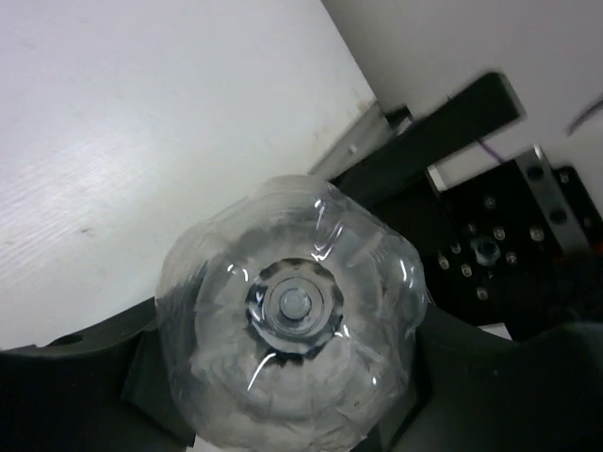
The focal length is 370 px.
Which one is deeper in the image, the spot at pixel (539, 301) or the spot at pixel (84, 43)?
=> spot at pixel (84, 43)
What depth does the camera see the spot at pixel (50, 325) at? Give it in inches.
=> 11.4
Estimate depth: the spot at pixel (198, 176). Give it in inches.
=> 15.9
20 in: is the spot at pixel (88, 140) farther than that from the camera? Return a boolean.
=> false
From the camera, how far is the spot at pixel (202, 185)? Give it in inches.
=> 15.9
Work out how far the spot at pixel (254, 184) is from the camera's viewpoint. Give it in inches.
=> 17.9
Roughly how far is the spot at pixel (254, 184) from the spot at pixel (539, 301) in the actual scene? Give it in inches.
=> 13.6
